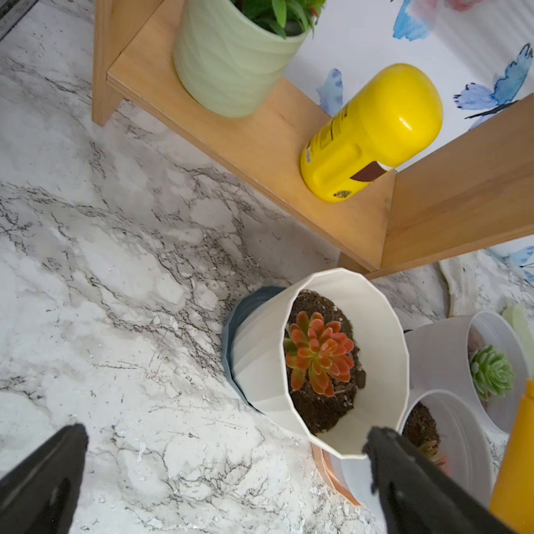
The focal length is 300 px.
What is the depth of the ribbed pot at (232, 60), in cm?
25.6
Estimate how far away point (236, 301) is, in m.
0.349
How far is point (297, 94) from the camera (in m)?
0.363
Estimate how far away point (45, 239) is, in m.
0.278
